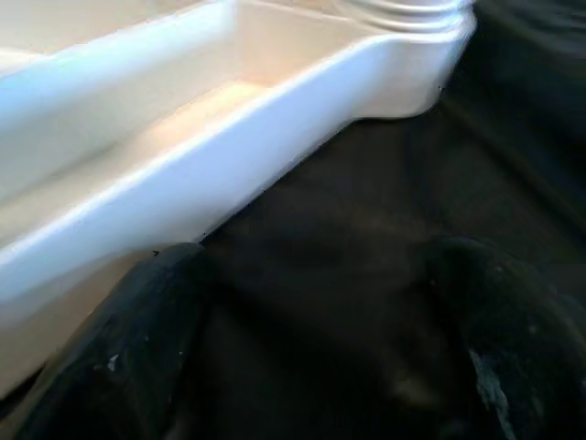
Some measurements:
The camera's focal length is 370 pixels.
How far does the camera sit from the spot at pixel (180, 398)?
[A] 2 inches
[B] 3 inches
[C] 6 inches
B
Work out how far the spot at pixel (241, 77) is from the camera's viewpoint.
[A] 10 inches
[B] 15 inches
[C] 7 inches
C
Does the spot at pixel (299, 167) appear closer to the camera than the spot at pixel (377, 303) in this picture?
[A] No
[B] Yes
A
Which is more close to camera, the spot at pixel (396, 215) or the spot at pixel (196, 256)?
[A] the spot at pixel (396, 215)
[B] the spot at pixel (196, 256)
B
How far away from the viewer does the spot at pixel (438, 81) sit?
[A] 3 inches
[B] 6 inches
B
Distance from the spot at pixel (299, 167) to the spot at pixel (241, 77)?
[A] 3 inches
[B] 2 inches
A
